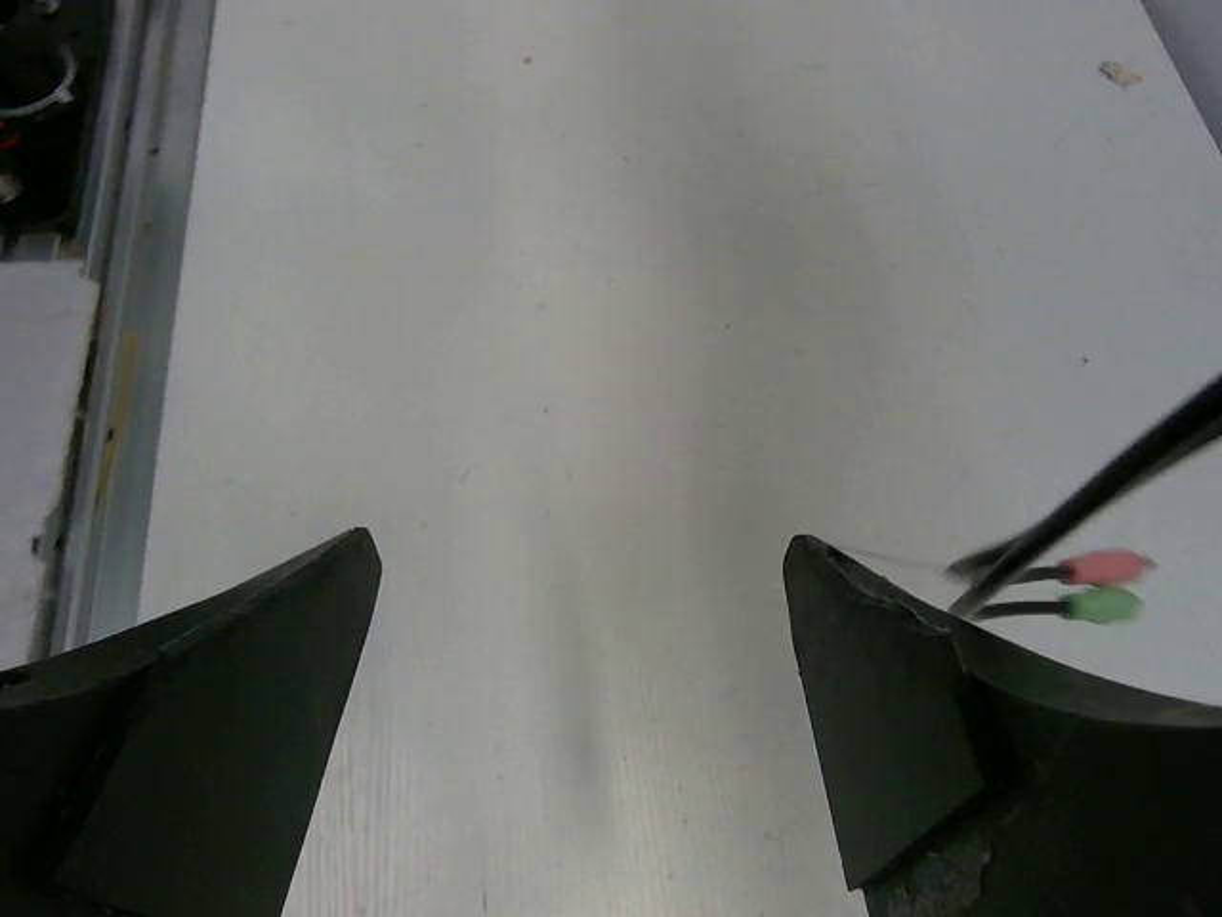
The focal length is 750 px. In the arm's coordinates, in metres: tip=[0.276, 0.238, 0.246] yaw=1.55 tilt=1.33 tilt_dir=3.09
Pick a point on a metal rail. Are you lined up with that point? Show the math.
Metal rail: pixel (125, 344)
Spot straight below the gripper: (530, 704)
Offset right in the picture ≈ -0.231 m
Offset up in the picture ≈ 0.182 m
Picture right, in the arm's axes = (cos(yaw), sin(yaw)) = (cos(1.55), sin(1.55)) = (0.021, 1.000)
Picture up, in the arm's axes = (-sin(yaw), cos(yaw)) = (-1.000, 0.021)
Move = offset right * picture right + offset up * picture up = -0.231 * (0.021, 1.000) + 0.182 * (-1.000, 0.021) = (-0.187, -0.227) m
Goal = tip + move = (0.276, 0.238) + (-0.187, -0.227) = (0.089, 0.011) m
Length of the move = sqrt((-0.187)^2 + (-0.227)^2) = 0.294 m
Lined up (within 0.02 m)? 0.294 >= 0.02, so no
